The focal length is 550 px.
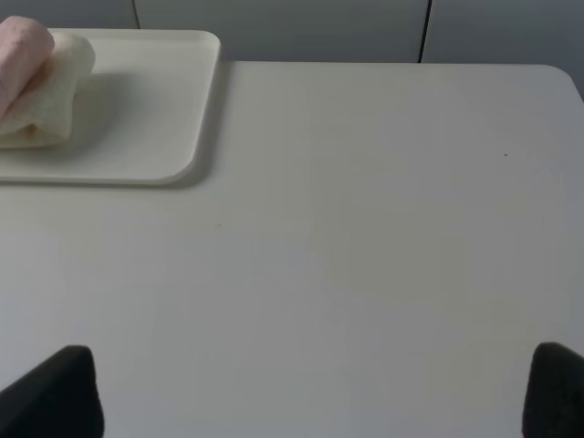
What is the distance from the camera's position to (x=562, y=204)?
0.503 metres

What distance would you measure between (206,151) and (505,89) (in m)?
0.331

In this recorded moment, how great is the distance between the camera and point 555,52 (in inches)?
28.70

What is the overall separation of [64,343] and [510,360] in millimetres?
322

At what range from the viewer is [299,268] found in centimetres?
45.3

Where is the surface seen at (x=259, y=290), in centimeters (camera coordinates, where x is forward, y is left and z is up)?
(43.8, 2.7, -5.5)

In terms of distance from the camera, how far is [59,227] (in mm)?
482

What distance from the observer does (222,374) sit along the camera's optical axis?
391mm

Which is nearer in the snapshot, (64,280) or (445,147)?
(64,280)

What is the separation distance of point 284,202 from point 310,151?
0.074m

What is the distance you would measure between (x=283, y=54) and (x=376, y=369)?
49.5 centimetres

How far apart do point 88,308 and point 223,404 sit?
13.2cm

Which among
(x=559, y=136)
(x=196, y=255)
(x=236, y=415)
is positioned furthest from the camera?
(x=559, y=136)

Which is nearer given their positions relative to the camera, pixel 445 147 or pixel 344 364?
pixel 344 364

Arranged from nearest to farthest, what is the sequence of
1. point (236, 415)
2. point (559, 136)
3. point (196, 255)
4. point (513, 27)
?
point (236, 415) → point (196, 255) → point (559, 136) → point (513, 27)

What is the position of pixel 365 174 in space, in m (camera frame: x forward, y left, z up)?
(0.526, -0.067, 0.043)

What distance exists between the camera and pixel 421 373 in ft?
1.293

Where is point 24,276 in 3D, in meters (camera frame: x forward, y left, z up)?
(0.447, 0.215, -0.045)

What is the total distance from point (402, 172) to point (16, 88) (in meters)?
0.365

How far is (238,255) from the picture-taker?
461 mm

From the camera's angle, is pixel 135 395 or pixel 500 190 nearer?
pixel 135 395

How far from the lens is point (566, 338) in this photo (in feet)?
1.355

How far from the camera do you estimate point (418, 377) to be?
15.44 inches
